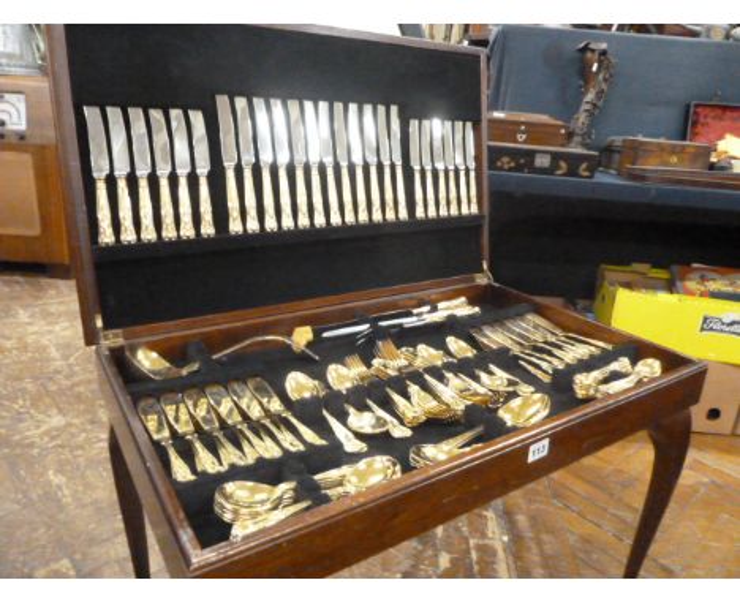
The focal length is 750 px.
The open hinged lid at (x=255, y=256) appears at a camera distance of 1.32 m.
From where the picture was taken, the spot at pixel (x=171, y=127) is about 1.22 m away.
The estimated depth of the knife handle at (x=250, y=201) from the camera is 1.29 m.
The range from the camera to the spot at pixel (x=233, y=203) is 1.28 m.
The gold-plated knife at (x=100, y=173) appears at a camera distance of 1.17 m.
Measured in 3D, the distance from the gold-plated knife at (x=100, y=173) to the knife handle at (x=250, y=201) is 0.25 m.
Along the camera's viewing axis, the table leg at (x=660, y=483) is 1.33 m out.
